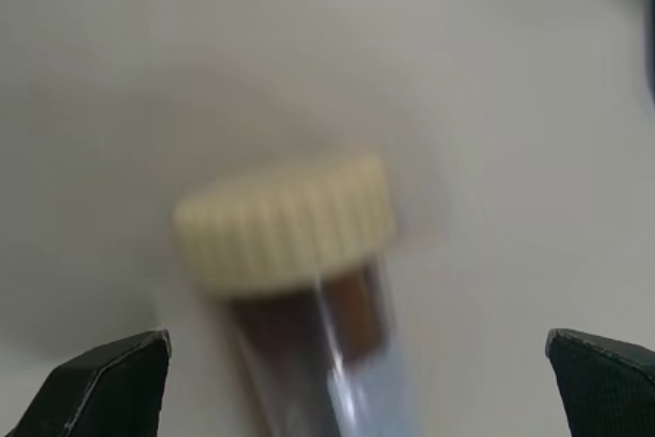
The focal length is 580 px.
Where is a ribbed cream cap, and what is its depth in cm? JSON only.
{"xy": [282, 226], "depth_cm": 9.0}
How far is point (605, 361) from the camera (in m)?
0.083
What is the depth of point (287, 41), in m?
0.104
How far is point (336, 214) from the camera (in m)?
0.091
